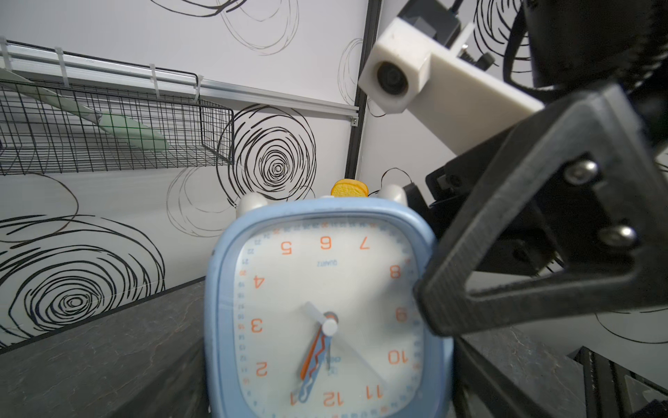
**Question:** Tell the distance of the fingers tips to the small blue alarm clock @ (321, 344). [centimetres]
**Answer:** 1.2 cm

